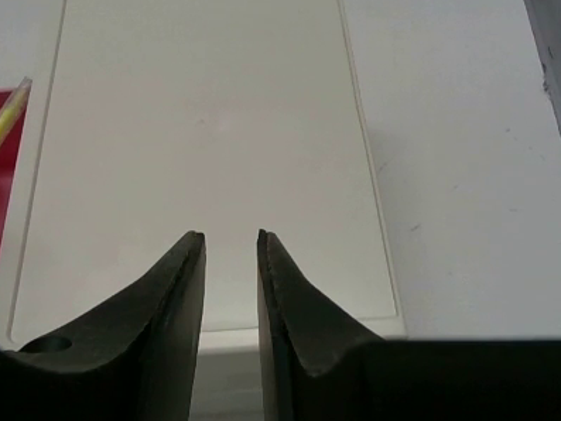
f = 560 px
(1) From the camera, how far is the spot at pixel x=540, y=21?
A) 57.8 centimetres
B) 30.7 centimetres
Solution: A
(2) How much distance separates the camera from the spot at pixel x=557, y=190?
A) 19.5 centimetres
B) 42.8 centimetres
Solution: B
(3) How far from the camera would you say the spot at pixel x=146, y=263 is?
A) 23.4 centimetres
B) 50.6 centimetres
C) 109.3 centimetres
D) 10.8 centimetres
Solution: A
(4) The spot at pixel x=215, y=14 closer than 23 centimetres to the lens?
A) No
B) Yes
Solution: A
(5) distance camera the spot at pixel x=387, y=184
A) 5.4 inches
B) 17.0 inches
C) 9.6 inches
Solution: B
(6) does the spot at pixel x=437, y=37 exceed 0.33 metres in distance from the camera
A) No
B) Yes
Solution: B
